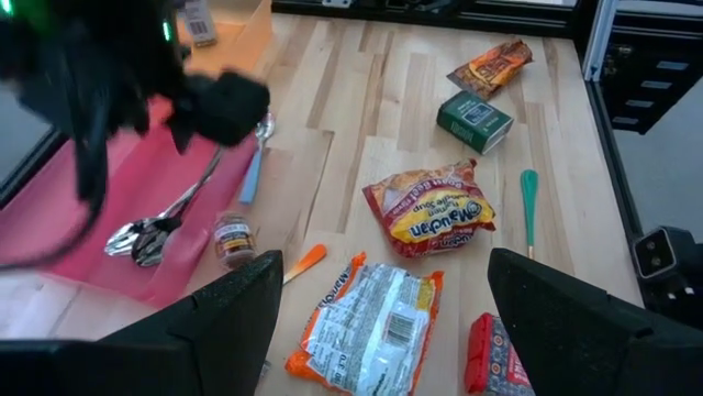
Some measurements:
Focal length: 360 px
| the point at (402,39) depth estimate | 0.614 m |
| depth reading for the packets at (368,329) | 0.313 m |
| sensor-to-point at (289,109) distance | 0.522 m |
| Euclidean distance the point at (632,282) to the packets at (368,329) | 0.290 m |
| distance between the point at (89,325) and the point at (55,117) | 0.245 m |
